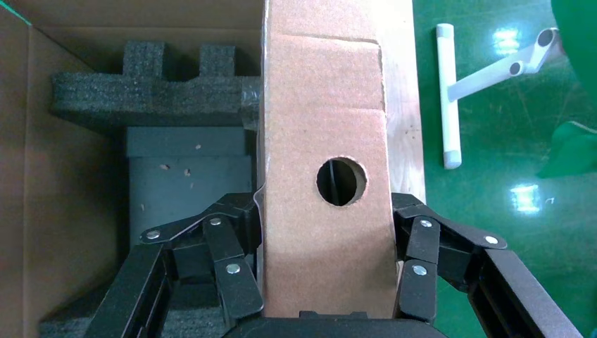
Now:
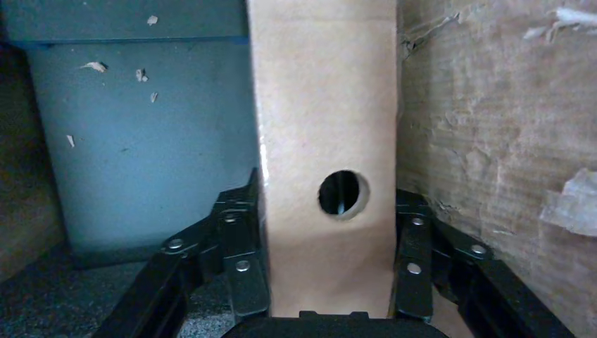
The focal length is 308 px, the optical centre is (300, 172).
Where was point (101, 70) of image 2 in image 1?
[165, 169]
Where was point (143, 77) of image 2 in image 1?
[188, 174]
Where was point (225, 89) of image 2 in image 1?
[233, 181]
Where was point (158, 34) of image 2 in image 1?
[200, 153]
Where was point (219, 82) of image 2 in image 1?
[230, 178]
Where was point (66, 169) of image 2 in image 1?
[136, 224]
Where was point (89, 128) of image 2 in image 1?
[153, 201]
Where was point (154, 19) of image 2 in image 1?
[199, 146]
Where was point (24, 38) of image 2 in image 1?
[132, 155]
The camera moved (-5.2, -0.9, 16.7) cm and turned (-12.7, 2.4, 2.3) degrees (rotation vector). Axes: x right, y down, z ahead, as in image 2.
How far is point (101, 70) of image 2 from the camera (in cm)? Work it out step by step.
Same point in image 1: (165, 169)
Lens distortion: small
Corrected for the turn = (165, 169) rotated by (12.7, -2.4, -2.3) degrees = (144, 105)
Shift in x = 144 - 101 = 43 px
Pixels from centre = 144 - 300 = -156 px
Depth = (focal length * move right - pixels from centre * move ahead) / shift = (308 * (-5.2) - (-156) * 16.7) / 43 = (-1601.6 - (-2605.2)) / 43 = 1003.6 / 43 = 23.3 cm
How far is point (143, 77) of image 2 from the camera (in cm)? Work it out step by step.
Same point in image 1: (188, 174)
Lens distortion: small
Corrected for the turn = (188, 174) rotated by (12.7, -2.4, -2.3) degrees = (169, 109)
Shift in y = 109 - 77 = 32 px
Pixels from centre = 109 - 172 = -63 px
Depth = (focal length * move down - pixels from centre * move ahead) / shift = (308 * (-0.9) - (-63) * 16.7) / 32 = (-277.2 - (-1052.1)) / 32 = 774.9 / 32 = 24.2 cm
